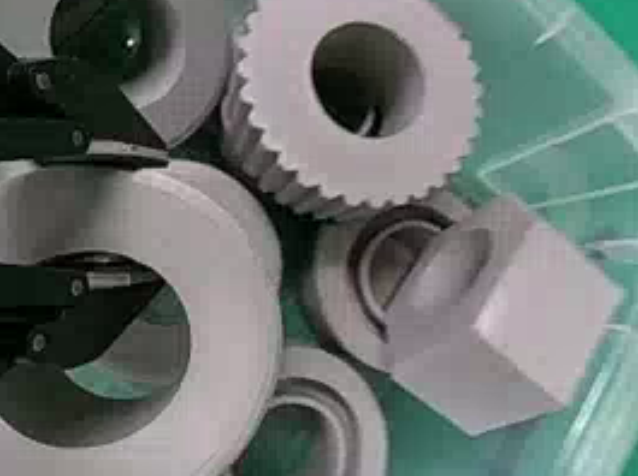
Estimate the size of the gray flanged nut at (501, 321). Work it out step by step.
Physical size ≈ 8.4 cm
Edge pixels: (438, 409), (563, 238)
Apparent size = √((563 − 438)² + (409 − 238)²) = 212 px
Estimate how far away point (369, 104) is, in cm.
27.4
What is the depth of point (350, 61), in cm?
25.6
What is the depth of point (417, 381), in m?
0.20
